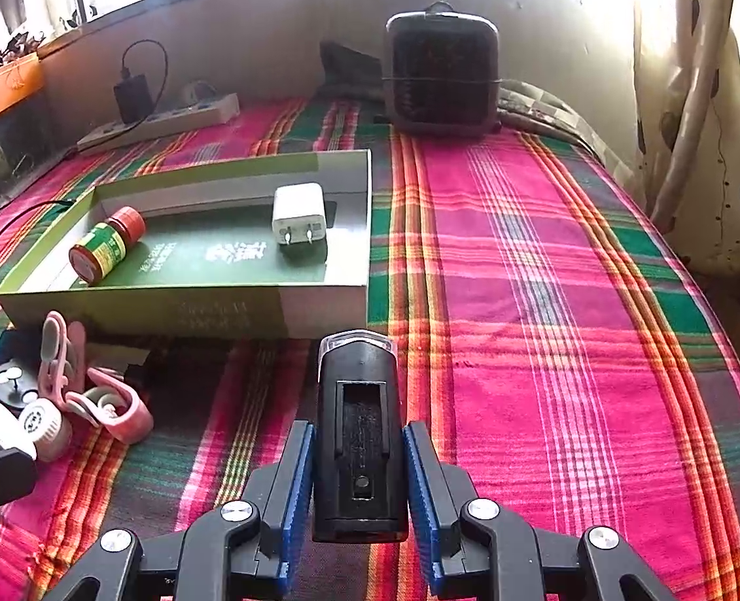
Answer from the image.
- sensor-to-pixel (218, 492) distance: 5.4 inches.
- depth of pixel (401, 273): 9.0 inches.
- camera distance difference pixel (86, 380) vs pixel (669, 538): 2.4 inches.
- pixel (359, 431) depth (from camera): 4.3 inches.
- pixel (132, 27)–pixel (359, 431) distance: 27.5 inches.
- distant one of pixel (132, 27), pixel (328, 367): Pixel (132, 27).
